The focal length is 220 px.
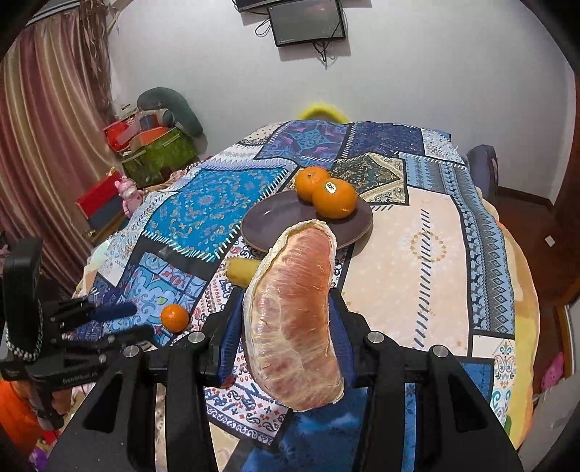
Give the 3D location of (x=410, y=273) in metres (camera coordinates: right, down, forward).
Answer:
(0.155, 0.040, 0.240)

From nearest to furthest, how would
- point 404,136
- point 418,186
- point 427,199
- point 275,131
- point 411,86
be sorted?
point 427,199
point 418,186
point 404,136
point 275,131
point 411,86

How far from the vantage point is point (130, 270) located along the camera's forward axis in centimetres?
36.3

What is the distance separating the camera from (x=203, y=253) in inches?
13.03

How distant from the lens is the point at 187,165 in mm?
1556

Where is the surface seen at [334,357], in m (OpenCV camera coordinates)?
(0.026, 0.059, 0.101)

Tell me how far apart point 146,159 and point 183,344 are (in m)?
1.580

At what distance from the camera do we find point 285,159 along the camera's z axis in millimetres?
492

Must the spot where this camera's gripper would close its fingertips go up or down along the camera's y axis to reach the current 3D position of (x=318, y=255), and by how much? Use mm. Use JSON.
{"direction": "up", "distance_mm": 28}

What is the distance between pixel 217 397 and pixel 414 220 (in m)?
0.340

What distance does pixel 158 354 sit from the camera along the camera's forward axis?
2.70 inches

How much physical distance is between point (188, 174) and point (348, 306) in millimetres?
523

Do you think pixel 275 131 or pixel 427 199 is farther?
pixel 275 131

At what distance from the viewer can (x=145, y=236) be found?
39.0 cm

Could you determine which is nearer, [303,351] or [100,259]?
[303,351]

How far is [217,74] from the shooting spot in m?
1.139

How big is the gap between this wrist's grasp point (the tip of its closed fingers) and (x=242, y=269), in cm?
14.5

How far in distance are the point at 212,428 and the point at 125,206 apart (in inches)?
40.41

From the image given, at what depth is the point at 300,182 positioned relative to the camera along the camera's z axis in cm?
37.2

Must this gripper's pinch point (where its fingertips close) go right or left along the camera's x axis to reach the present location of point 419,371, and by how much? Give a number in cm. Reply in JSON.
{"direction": "right", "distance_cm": 4.7}

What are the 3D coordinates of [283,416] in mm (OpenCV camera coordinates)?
(0, 161, 160)

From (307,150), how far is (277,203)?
0.231 m

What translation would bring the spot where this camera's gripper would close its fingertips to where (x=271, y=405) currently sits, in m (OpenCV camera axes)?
(-0.012, 0.117, 0.041)

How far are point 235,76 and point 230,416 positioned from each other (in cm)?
158.2

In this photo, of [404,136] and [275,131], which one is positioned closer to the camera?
[404,136]

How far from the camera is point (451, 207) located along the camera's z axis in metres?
0.291

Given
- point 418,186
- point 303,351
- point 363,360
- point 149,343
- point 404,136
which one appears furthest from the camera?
point 404,136
